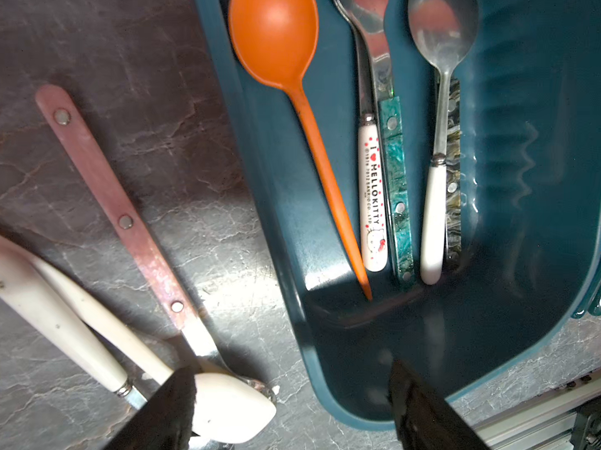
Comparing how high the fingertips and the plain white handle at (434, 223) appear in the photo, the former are lower.
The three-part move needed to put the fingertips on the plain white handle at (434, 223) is 3.4 in to the right, 0.3 in up and 3.6 in forward.
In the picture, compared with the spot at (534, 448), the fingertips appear higher.
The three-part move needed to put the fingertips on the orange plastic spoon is 0.3 in to the left, 4.2 in up and 3.1 in forward.
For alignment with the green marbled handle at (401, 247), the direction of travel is right.
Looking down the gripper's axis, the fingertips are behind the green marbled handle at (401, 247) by 3.4 in.
